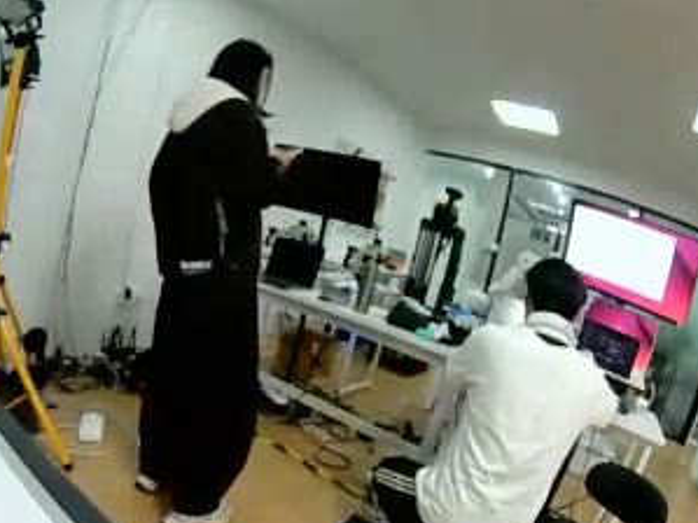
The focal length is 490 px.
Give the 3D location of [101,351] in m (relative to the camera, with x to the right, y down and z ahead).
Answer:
(-1.542, 0.518, 2.767)

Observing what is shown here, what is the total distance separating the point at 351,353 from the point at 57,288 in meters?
1.971

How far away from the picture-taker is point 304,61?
13.318 ft

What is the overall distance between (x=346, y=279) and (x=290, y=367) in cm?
103.8

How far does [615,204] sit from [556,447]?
4891 mm

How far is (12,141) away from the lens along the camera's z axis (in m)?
1.506

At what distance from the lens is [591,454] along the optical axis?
285.2cm

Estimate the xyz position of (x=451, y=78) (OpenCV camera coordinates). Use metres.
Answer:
(1.019, -1.785, 4.455)

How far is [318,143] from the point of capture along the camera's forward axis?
14.390ft

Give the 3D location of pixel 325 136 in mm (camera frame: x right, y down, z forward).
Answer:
(-181, -1158, 4456)

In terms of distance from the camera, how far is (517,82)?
13.438 feet

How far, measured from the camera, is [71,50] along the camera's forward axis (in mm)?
2297

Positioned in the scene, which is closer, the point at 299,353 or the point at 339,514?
the point at 339,514

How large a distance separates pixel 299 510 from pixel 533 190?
4.976m

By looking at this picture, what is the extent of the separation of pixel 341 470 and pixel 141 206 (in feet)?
6.558

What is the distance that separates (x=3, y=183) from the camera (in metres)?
1.503

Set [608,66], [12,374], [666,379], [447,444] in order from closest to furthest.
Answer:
[447,444] < [12,374] < [608,66] < [666,379]

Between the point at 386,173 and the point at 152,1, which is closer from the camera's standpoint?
the point at 386,173

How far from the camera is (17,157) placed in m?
2.147

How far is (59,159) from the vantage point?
237.4 centimetres

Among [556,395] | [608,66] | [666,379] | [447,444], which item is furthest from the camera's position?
[666,379]

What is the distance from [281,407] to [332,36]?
320.8cm

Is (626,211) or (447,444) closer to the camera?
(447,444)
